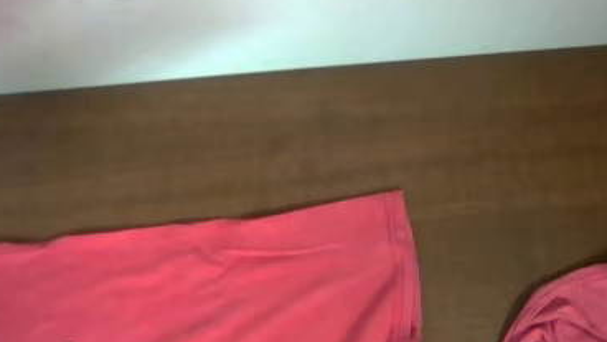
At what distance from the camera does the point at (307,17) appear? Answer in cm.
about 41.9 centimetres
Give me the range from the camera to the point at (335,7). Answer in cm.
about 41.0 centimetres
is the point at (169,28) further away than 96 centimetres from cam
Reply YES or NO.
NO
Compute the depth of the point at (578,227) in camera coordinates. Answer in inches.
about 16.7 inches
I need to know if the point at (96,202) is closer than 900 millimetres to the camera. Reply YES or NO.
YES
